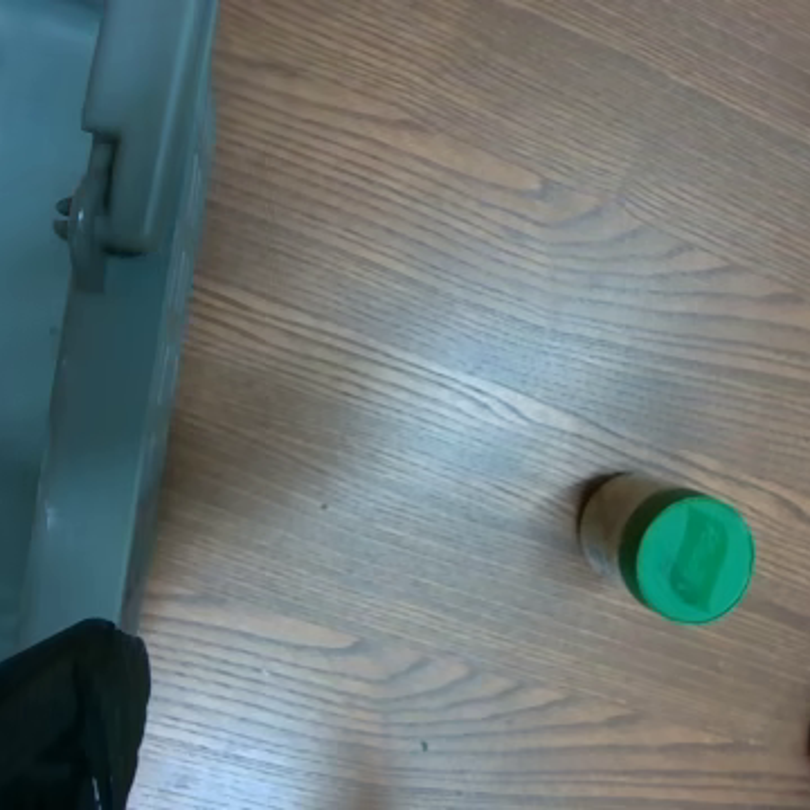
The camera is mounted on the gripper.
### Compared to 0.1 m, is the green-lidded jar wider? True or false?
false

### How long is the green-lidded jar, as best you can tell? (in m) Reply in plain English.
The longest measurement of the green-lidded jar is around 0.098 m.

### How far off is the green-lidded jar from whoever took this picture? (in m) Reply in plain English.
The photo places the green-lidded jar at a depth of 0.361 m.

